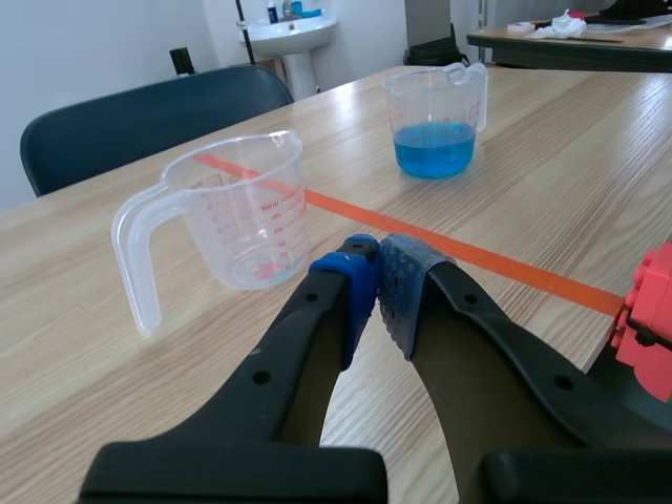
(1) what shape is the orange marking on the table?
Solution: long straight strip
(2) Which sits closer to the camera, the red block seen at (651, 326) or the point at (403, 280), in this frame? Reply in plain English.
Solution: Between the point at (403, 280) and the red block seen at (651, 326), the nearer to the camera turns out to be the point at (403, 280).
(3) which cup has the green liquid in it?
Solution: none, the liquid in the far cup is blue
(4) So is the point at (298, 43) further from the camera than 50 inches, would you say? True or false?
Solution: true
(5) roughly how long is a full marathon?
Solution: A marathon is about 42.2 km long.
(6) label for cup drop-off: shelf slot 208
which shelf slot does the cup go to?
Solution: slot 208
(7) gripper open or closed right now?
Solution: closed
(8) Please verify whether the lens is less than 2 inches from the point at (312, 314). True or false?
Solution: false
